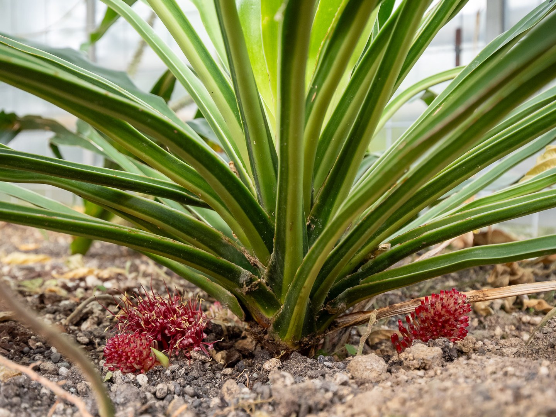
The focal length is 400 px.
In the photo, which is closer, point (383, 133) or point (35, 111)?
point (383, 133)

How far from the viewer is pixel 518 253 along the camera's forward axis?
0.47 metres

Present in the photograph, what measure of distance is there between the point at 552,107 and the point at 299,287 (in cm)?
40

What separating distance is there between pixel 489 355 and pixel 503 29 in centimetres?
153

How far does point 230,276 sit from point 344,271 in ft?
0.50

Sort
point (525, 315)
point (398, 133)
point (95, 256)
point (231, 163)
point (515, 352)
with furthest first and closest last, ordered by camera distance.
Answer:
point (398, 133)
point (95, 256)
point (525, 315)
point (231, 163)
point (515, 352)

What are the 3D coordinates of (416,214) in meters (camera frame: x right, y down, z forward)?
(0.19, 0.01, 0.55)

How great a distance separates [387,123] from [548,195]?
1893 mm

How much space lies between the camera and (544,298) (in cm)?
81

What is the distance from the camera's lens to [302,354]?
0.52 metres

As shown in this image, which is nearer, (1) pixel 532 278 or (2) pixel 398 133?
(1) pixel 532 278

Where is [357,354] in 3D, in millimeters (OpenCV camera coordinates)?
(93, 170, 466)

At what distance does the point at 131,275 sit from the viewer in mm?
1169

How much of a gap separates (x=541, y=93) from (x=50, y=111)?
3747 millimetres

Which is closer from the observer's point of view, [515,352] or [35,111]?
[515,352]

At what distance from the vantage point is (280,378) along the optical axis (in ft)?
1.32

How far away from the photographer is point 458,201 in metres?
0.70

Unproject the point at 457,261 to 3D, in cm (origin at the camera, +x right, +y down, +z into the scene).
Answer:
(22, 6, 48)

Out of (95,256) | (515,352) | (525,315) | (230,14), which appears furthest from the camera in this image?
(95,256)

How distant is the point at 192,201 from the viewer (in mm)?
551

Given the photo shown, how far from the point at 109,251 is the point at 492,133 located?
142 centimetres

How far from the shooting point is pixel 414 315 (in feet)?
1.81

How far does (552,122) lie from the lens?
0.47 m
